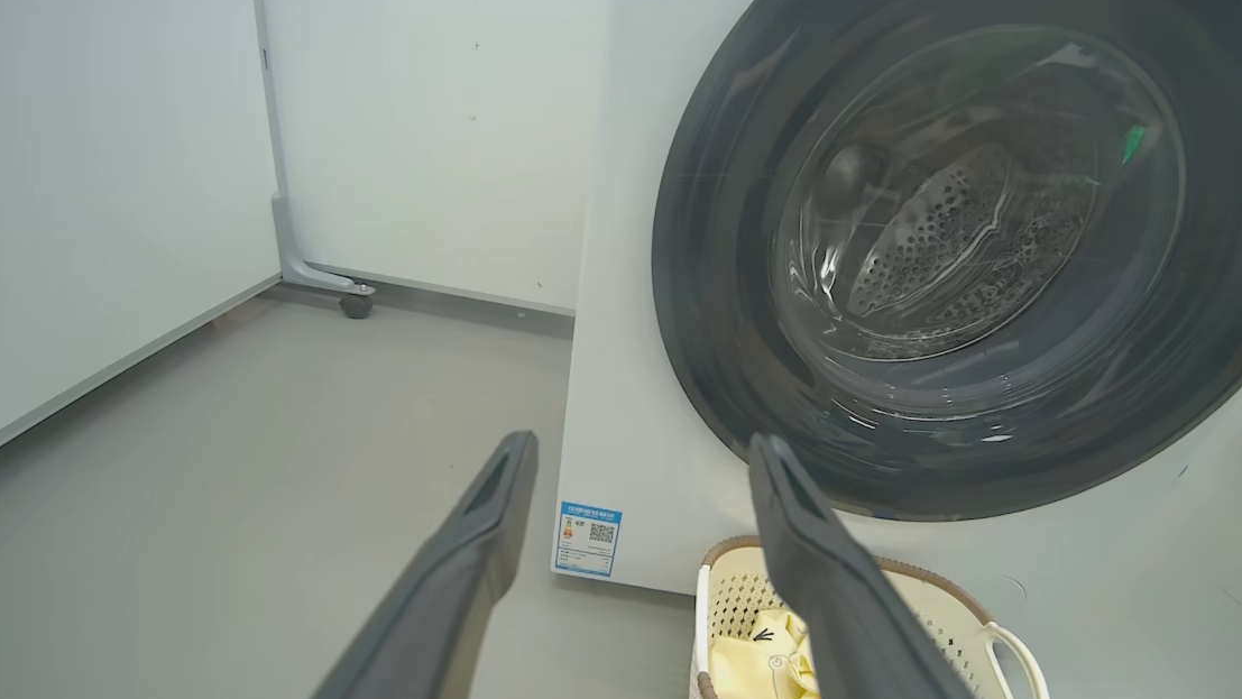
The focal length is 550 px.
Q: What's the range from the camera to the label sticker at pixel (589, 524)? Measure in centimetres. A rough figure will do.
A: roughly 59 centimetres
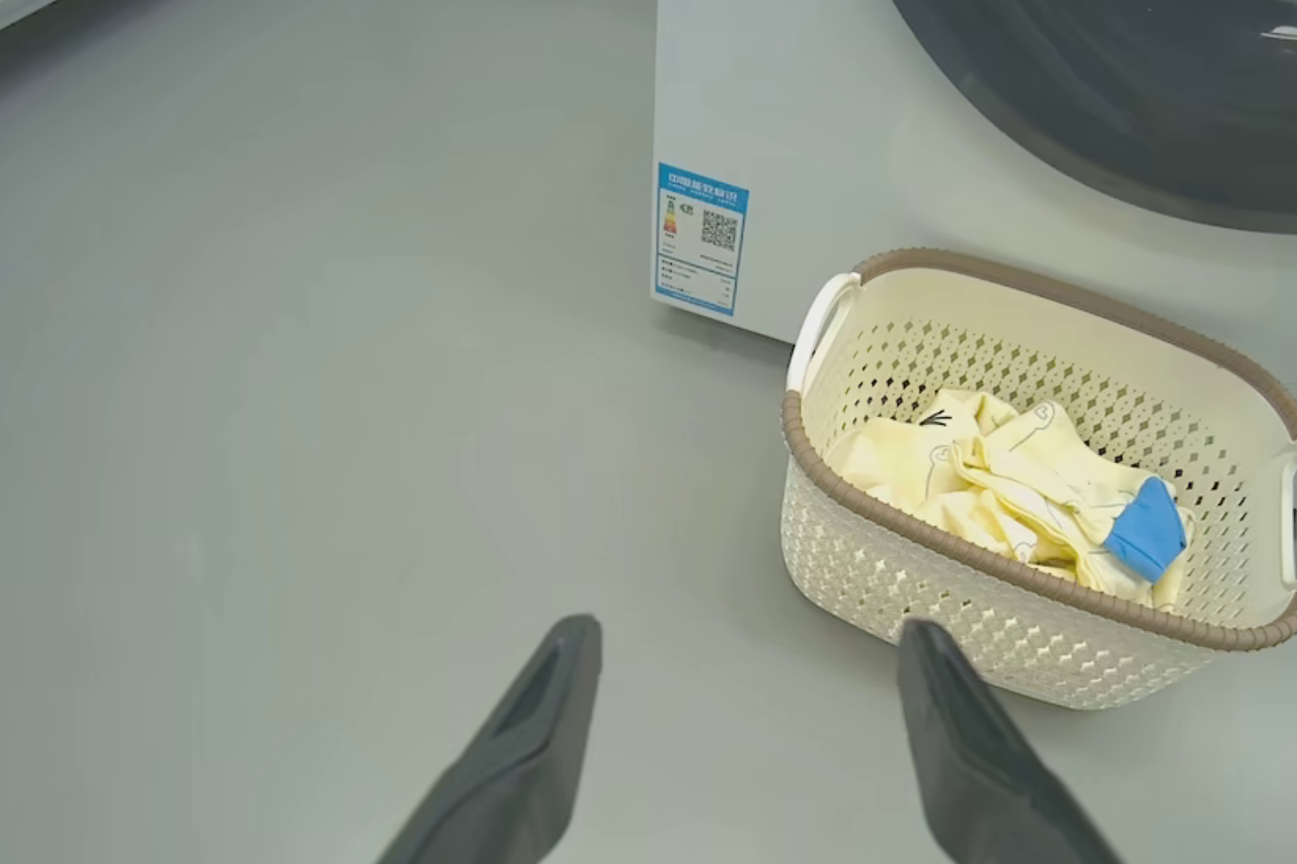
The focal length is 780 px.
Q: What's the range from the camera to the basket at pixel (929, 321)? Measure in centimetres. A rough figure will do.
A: roughly 52 centimetres
